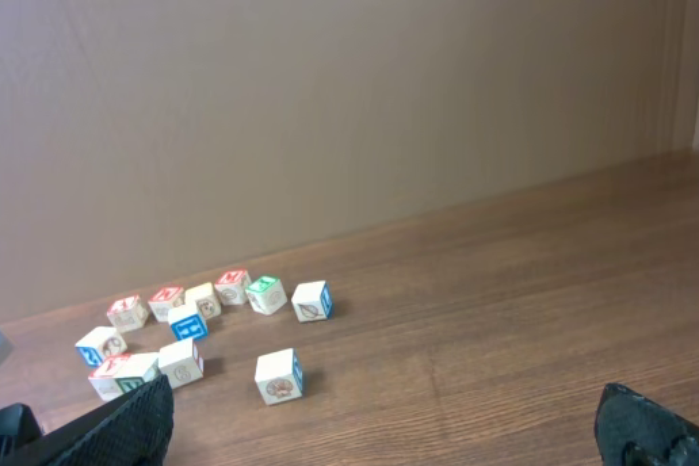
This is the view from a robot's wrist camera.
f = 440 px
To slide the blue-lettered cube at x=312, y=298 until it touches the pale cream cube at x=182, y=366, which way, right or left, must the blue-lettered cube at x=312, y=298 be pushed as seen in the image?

left

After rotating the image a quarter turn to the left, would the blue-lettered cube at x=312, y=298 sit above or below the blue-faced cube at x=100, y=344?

above

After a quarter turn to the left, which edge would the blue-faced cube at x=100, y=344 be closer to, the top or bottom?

bottom

